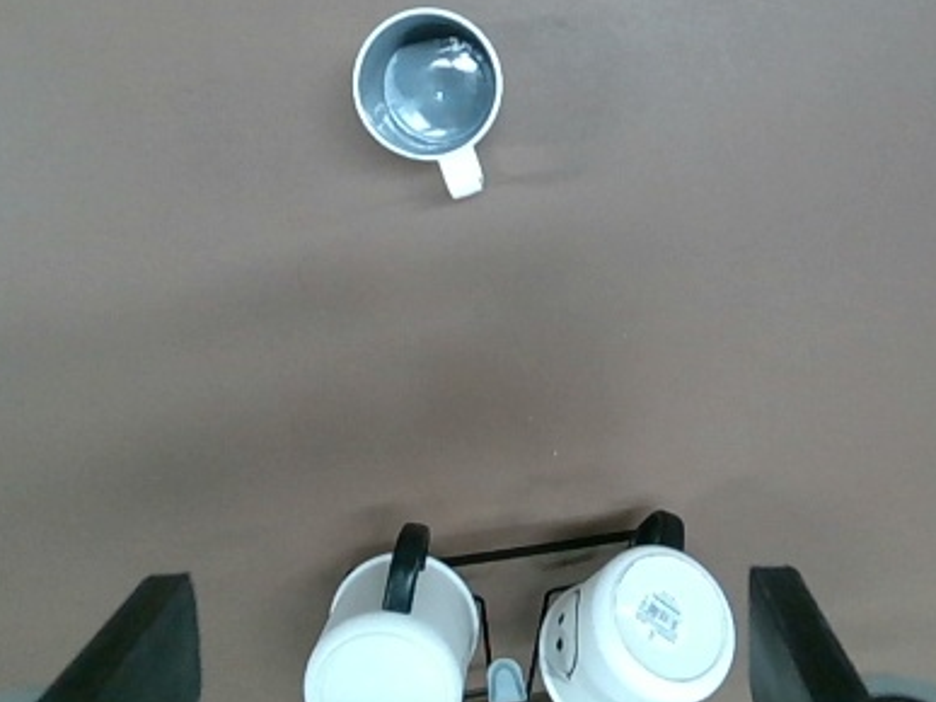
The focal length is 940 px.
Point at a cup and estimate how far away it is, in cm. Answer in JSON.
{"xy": [424, 73], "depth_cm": 57.9}
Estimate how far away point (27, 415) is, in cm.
63.8
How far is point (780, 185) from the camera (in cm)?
62.2
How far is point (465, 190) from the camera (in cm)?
56.7
